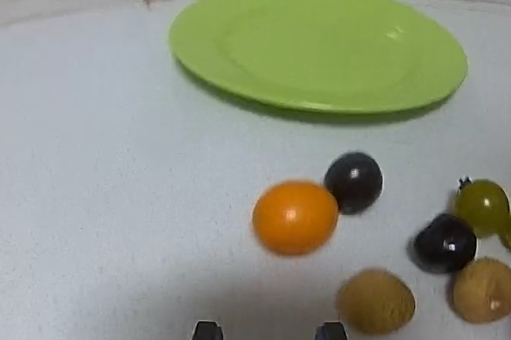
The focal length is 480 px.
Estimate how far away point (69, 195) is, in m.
0.232
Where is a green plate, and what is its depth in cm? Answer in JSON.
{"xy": [320, 48], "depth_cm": 34.6}
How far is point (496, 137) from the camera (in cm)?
28.7
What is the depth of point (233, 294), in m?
0.195
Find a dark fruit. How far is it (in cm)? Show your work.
Pixel: (354, 179)
Opposite edges: (339, 157), (370, 205)
Apparent size = √((370 − 339)² + (205 − 157)²) = 57 px
True size ≈ 2.7 cm
Distance from the camera = focal length × true size / apparent size = 480 × 2.7 / 57 = 22.7 cm
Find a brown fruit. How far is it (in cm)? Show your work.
Pixel: (373, 303)
Opposite edges: (349, 278), (399, 328)
Apparent size = √((399 − 349)² + (328 − 278)²) = 71 px
True size ≈ 2.7 cm
Distance from the camera = focal length × true size / apparent size = 480 × 2.7 / 71 = 18.3 cm
